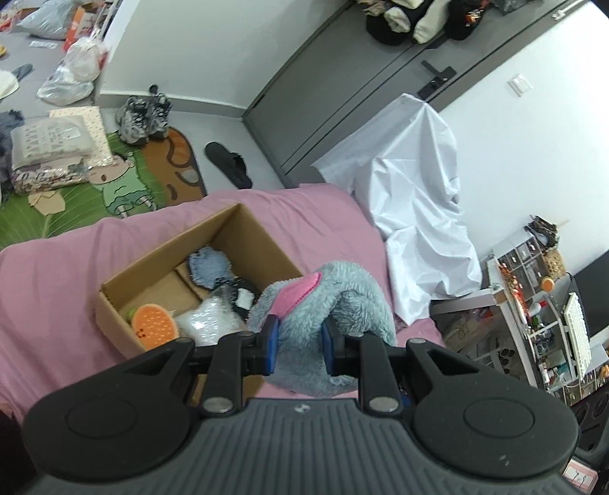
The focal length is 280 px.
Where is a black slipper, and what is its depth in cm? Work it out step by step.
Location: (228, 163)
Edge pixels: (221, 173), (240, 154)
Apparent size = √((240 − 221)² + (173 − 154)²) = 27 px
Physical size ≈ 11.8 cm
Depth = focal length × physical size / apparent size = 280 × 11.8 / 27 = 122.4 cm
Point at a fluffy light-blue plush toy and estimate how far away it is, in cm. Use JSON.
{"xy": [324, 301], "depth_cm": 13.8}
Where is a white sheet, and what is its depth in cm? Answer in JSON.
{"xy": [411, 190], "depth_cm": 84.2}
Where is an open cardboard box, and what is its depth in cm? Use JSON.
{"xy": [251, 232], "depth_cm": 33.7}
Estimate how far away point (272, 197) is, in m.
0.523
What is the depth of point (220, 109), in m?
1.379
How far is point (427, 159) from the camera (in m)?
0.813
